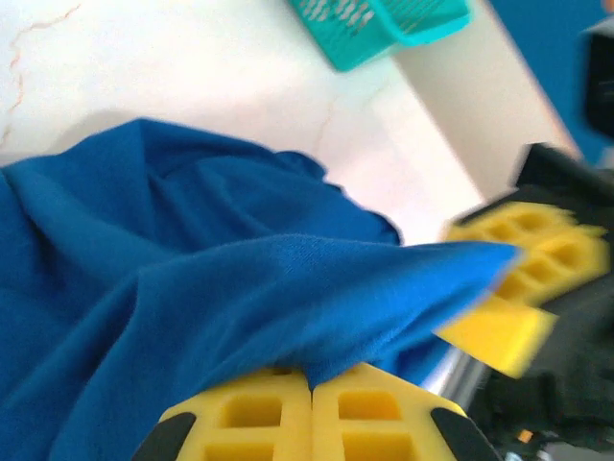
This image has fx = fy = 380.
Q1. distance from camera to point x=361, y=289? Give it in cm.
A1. 8.3 centimeters.

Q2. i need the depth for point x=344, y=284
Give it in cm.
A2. That's 8.6 centimeters.

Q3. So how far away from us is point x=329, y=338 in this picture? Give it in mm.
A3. Estimated at 79 millimeters.

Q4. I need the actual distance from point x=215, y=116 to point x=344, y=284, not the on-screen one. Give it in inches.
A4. That's roughly 12.0 inches.

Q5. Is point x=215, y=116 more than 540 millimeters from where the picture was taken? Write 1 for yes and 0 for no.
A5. 0

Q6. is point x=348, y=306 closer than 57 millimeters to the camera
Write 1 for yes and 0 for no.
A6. 0

